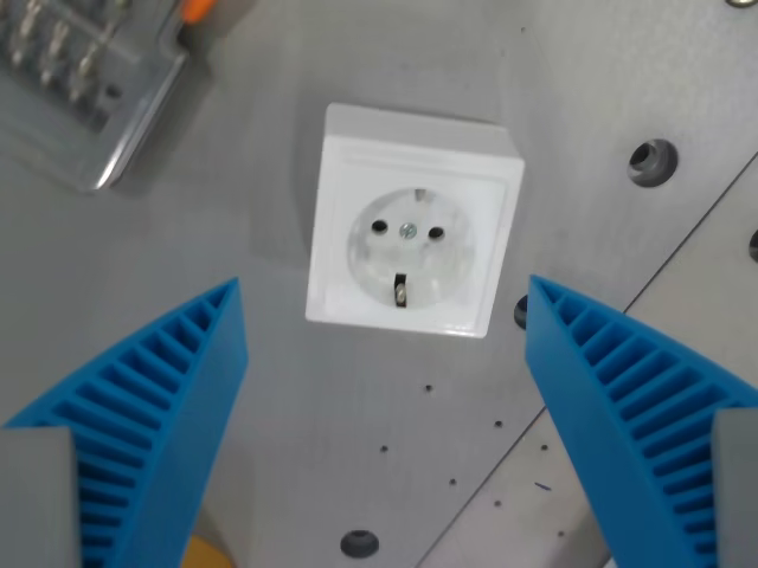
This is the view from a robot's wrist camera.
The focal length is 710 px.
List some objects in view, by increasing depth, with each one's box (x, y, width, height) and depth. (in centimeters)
- gray plastic bit case: [0, 0, 186, 192]; 23.0 cm
- white power socket: [306, 104, 217, 233]; 23.5 cm

